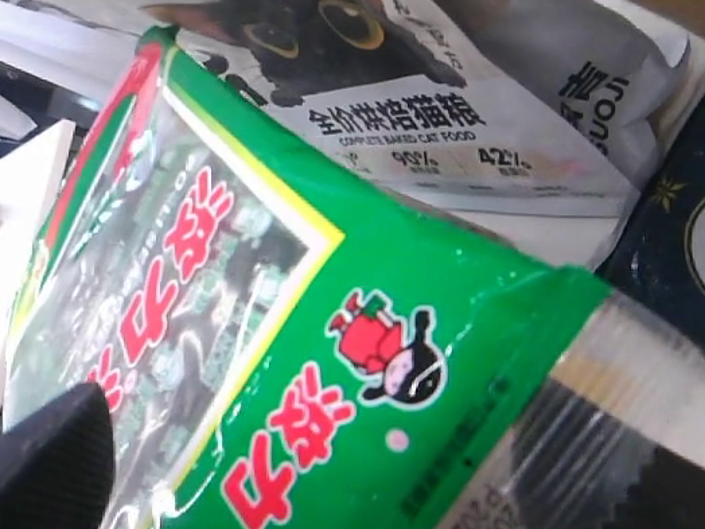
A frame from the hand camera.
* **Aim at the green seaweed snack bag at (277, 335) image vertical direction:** up
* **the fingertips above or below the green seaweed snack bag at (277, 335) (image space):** below
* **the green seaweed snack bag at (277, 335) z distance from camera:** 4.9 inches
